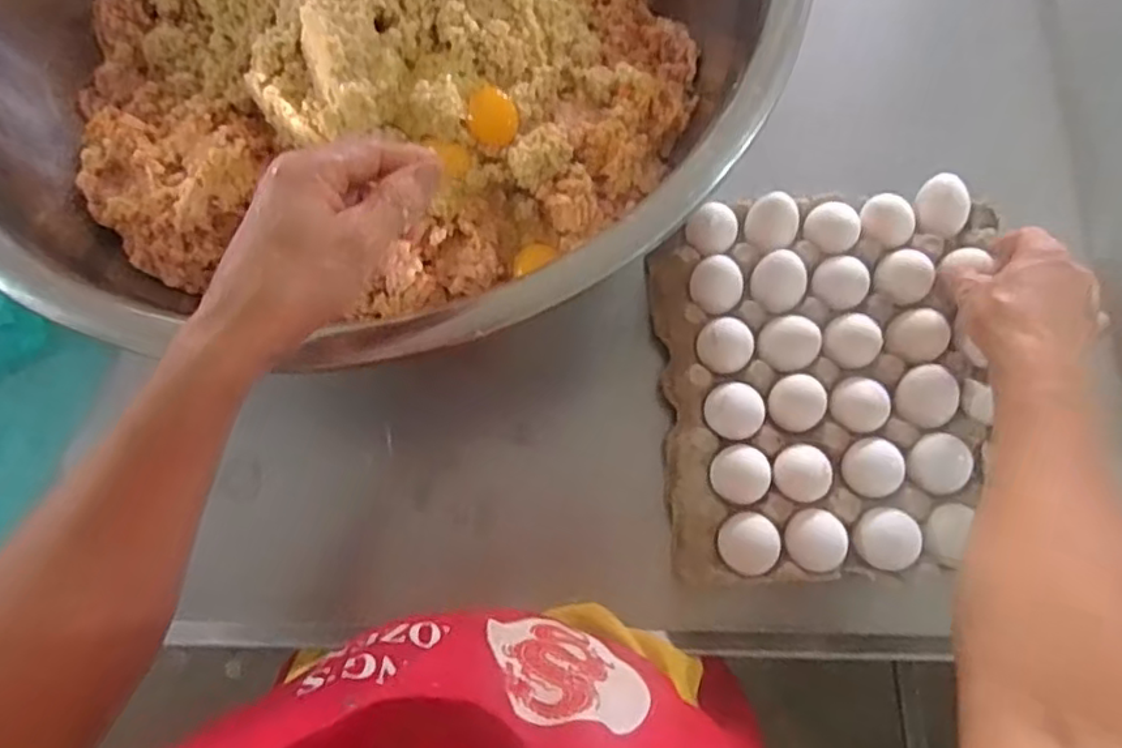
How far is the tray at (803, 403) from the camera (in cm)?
56.2
